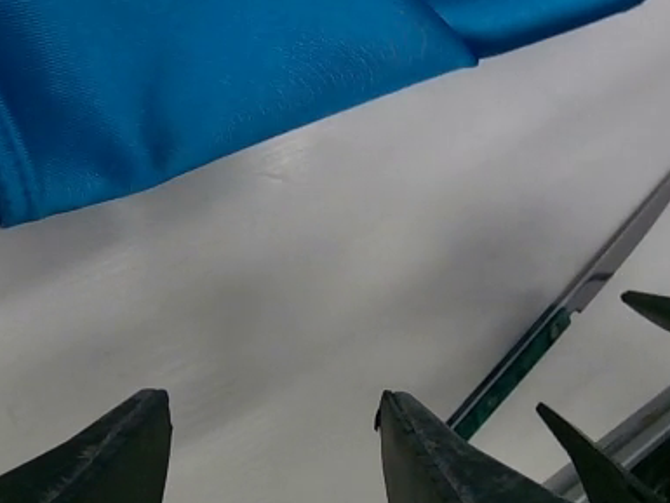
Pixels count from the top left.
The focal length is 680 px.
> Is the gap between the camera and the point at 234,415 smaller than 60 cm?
yes
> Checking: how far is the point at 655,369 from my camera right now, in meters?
0.420 m or so.
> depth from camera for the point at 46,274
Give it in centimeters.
I'd estimate 18.0 cm.
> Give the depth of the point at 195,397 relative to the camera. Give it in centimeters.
About 22.1 cm.
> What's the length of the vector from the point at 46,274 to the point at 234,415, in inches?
They're about 3.3 in apart.
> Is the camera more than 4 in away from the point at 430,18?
yes
